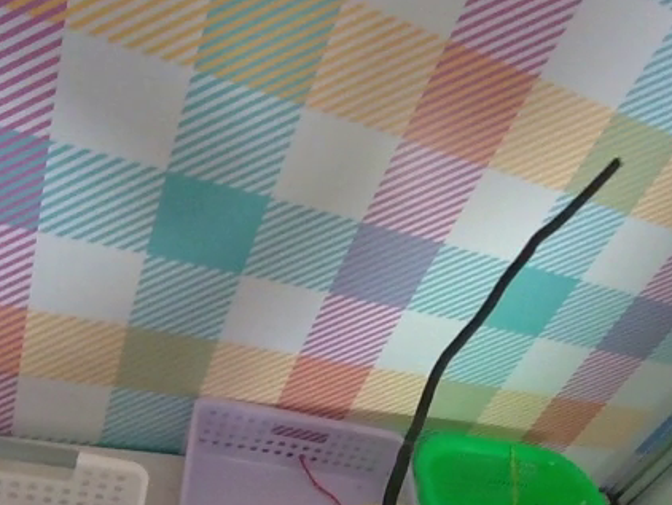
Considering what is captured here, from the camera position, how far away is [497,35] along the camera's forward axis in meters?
0.498

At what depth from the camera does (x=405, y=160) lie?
1.806ft

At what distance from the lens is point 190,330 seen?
2.058 ft

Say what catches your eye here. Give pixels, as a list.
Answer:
- black cable (494,293)

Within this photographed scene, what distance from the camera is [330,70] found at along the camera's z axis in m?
0.496

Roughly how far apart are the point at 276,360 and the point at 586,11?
439 mm

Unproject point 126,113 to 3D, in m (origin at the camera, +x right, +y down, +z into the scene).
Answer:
(-0.158, -0.104, 0.495)

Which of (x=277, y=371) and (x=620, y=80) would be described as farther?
(x=277, y=371)

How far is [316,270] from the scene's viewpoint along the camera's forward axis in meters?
0.607

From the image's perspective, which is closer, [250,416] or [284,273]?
[284,273]

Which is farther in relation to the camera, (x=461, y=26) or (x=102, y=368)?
(x=102, y=368)

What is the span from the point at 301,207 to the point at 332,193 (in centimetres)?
3.0

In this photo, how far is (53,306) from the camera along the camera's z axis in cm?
58.7

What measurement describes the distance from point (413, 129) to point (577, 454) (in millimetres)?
597

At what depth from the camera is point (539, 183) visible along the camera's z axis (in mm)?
586

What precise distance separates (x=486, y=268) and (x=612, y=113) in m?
0.188

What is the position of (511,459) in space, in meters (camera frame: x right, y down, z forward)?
(0.224, 0.263, 0.764)

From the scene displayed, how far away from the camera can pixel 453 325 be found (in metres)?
0.680
